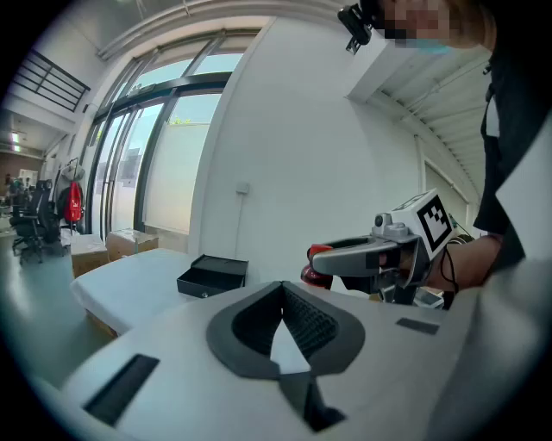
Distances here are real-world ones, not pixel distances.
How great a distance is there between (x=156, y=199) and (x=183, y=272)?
1276mm

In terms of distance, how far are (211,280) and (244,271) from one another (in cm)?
14.9

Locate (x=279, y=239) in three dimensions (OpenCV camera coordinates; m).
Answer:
(0.010, 0.148, 0.957)

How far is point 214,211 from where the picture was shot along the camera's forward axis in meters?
0.916

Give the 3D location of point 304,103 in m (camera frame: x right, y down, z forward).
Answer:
(0.245, -1.041, 0.932)

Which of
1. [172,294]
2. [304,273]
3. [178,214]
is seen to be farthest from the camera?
[178,214]

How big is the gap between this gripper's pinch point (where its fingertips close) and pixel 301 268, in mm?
946

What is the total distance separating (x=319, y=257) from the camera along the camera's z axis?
0.145 m

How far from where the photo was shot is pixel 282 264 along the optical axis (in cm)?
96.5

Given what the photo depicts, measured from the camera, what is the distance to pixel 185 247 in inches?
54.82

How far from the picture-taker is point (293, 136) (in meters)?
0.937

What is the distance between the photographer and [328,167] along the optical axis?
0.966 meters

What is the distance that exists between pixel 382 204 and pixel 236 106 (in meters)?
1.581

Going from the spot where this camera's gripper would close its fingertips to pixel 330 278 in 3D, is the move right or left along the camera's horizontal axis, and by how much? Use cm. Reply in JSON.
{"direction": "right", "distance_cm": 5.8}

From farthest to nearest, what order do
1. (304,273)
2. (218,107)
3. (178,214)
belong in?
(178,214) → (218,107) → (304,273)

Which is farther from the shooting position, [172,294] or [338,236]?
[338,236]

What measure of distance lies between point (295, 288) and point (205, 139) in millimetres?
1196

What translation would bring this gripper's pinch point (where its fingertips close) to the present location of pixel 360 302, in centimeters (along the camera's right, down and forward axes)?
(4.1, -0.4, -4.8)

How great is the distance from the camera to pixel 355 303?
6.2cm

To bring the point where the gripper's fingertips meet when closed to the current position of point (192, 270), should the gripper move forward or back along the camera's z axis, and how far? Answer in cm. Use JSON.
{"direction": "forward", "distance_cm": 37.8}

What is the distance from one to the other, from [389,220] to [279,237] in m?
0.820

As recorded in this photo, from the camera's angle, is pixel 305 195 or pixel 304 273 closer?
pixel 304 273

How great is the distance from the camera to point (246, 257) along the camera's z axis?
3.097 feet

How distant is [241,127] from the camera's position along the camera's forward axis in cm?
90.5

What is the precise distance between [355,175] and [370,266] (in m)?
1.114

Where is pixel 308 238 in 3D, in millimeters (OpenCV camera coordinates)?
(234, 146, 973)

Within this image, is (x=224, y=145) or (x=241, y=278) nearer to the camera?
(x=241, y=278)
